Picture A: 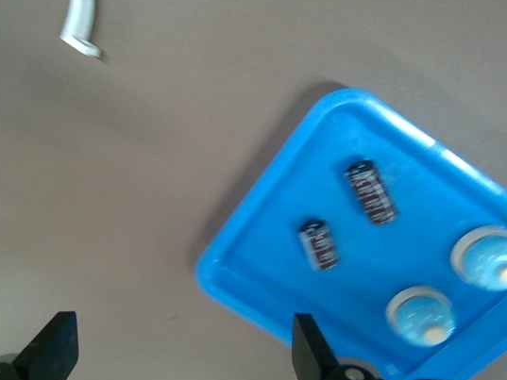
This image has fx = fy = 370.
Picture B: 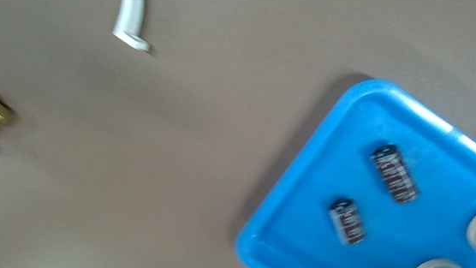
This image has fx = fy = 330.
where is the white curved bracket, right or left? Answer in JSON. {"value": "left"}
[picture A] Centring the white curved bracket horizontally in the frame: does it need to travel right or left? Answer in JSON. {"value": "right"}
